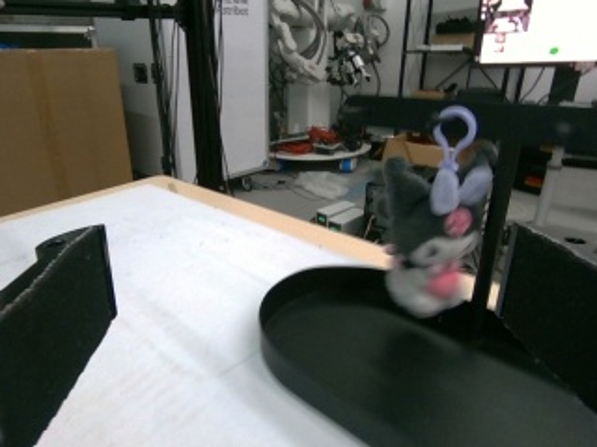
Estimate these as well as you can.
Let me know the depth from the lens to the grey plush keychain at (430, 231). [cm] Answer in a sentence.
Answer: From the viewpoint of this photo, the grey plush keychain at (430, 231) is 29.0 centimetres away.
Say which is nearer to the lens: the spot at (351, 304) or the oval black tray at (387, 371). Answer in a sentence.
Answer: Of the spot at (351, 304) and the oval black tray at (387, 371), nearest the camera position is the oval black tray at (387, 371).
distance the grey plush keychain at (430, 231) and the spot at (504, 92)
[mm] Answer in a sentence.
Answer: The grey plush keychain at (430, 231) and the spot at (504, 92) are 2869 millimetres apart.
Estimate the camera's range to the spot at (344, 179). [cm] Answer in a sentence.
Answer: Measured from the camera, the spot at (344, 179) is 288.9 centimetres away.
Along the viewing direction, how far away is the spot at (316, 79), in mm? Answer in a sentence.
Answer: The distance between the lens and the spot at (316, 79) is 2881 millimetres.
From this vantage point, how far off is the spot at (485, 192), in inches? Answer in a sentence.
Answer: From where the picture was taken, the spot at (485, 192) is about 11.2 inches away.
